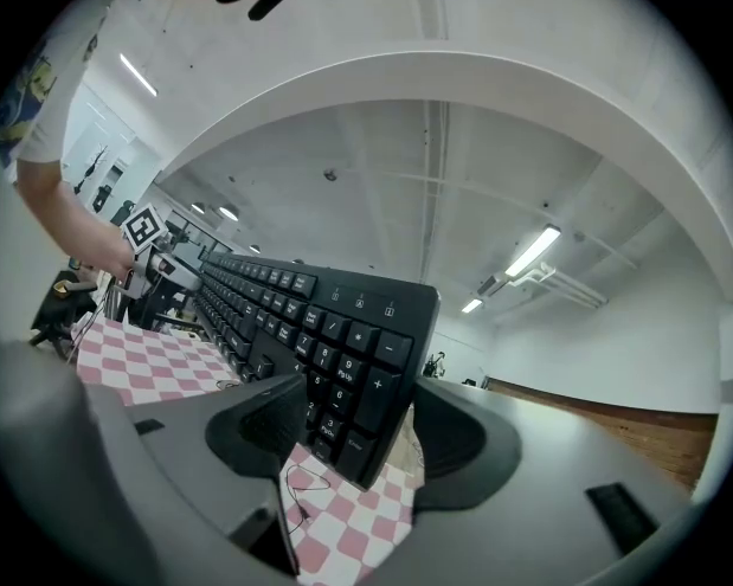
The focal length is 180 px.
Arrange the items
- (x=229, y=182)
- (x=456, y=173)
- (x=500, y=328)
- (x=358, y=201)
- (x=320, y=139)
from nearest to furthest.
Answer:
(x=456, y=173), (x=320, y=139), (x=358, y=201), (x=229, y=182), (x=500, y=328)

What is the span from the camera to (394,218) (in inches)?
138.21

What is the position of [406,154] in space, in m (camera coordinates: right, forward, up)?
(0.583, 2.124, 1.954)

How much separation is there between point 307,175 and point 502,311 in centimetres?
584.3

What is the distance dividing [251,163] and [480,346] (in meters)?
8.192

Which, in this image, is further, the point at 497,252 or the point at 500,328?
the point at 500,328

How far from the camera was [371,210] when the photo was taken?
356.1cm

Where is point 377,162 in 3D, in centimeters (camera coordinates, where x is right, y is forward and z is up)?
(18.2, 246.6, 206.9)

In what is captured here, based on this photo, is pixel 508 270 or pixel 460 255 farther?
pixel 460 255

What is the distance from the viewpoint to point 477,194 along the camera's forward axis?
2.116 meters

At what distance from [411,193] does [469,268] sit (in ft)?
7.447

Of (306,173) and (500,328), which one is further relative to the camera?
(500,328)

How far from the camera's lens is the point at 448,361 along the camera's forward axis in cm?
542.0

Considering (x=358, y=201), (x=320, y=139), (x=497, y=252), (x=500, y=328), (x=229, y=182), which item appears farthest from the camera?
(x=500, y=328)

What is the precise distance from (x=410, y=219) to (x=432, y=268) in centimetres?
183.8

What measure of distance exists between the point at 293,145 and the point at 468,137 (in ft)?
9.310

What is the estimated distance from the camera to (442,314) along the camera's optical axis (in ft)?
19.475

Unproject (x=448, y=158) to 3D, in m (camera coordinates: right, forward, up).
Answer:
(1.020, 1.788, 1.656)

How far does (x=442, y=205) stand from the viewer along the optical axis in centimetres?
254.3

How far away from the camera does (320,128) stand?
2106 mm

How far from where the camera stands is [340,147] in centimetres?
237.2

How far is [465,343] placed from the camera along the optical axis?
5.399 meters

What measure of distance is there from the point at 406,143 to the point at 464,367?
607.3cm
